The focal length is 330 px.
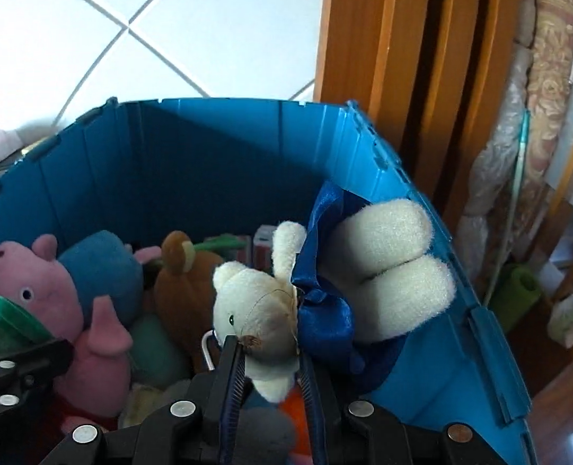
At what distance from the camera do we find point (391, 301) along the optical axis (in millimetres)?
93

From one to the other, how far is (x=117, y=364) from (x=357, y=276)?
10.27 inches

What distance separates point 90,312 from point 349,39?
65.4 cm

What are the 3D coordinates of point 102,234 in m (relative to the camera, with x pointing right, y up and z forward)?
(-0.196, 0.001, 0.310)

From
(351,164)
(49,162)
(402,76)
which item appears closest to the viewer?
(49,162)

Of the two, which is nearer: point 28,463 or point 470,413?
point 470,413

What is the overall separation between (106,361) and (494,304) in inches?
48.39

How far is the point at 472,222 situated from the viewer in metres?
0.91

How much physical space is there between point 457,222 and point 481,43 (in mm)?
530

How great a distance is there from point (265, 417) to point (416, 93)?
2.348ft

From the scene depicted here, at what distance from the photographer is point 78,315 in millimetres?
248

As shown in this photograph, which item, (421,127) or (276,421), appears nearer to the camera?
(276,421)

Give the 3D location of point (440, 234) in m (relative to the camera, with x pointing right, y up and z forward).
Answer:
(0.098, 0.000, 0.192)

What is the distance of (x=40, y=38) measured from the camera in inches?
19.80

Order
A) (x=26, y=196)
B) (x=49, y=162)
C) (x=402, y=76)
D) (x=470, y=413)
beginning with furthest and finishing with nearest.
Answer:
(x=402, y=76)
(x=49, y=162)
(x=26, y=196)
(x=470, y=413)

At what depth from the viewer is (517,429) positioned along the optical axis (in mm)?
90

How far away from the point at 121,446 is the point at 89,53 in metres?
0.81

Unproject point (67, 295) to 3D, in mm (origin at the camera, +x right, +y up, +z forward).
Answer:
(-195, -52, 241)

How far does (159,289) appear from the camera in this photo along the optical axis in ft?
1.05

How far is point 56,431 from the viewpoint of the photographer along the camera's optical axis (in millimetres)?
205

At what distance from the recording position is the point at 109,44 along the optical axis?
575mm

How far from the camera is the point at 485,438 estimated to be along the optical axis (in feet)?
0.34
